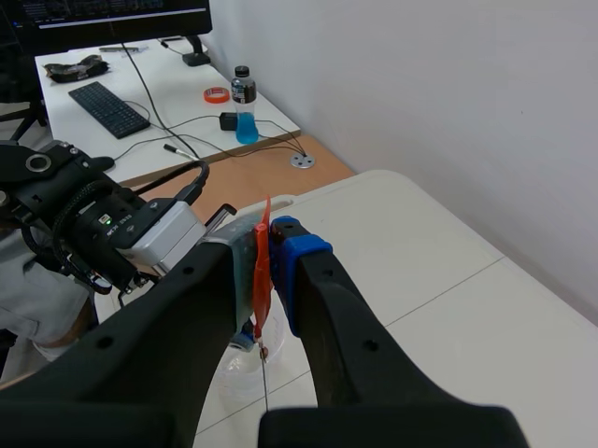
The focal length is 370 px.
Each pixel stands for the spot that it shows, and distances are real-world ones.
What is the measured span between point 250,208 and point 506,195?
0.473 meters

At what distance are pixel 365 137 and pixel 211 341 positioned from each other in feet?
3.017

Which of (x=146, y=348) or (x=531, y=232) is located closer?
(x=146, y=348)

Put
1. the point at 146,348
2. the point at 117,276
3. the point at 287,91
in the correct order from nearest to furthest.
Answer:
the point at 146,348 → the point at 117,276 → the point at 287,91

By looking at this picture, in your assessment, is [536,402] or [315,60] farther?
[315,60]

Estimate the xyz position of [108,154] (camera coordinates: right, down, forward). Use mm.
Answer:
(-568, -197, 1055)

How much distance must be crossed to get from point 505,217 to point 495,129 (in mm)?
171

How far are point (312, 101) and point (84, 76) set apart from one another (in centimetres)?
95.4

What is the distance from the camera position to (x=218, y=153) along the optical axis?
3.541ft

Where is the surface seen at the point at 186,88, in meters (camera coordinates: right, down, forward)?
(-0.445, -0.506, 1.372)

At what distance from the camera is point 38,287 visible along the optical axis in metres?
0.935

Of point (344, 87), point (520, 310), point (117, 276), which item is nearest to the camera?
point (117, 276)

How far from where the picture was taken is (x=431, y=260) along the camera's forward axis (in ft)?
1.811

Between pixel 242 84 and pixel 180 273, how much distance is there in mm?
996

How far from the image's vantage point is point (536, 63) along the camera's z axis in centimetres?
55.3

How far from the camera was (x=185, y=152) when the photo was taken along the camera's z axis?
1.075 meters

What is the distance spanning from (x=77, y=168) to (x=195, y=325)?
26.9 cm

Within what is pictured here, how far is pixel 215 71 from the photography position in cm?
148.8

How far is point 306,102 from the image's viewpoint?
1.131 m

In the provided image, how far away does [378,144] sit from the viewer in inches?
36.41

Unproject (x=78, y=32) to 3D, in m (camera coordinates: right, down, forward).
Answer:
(-0.721, -0.607, 1.150)

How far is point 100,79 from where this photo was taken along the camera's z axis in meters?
1.399
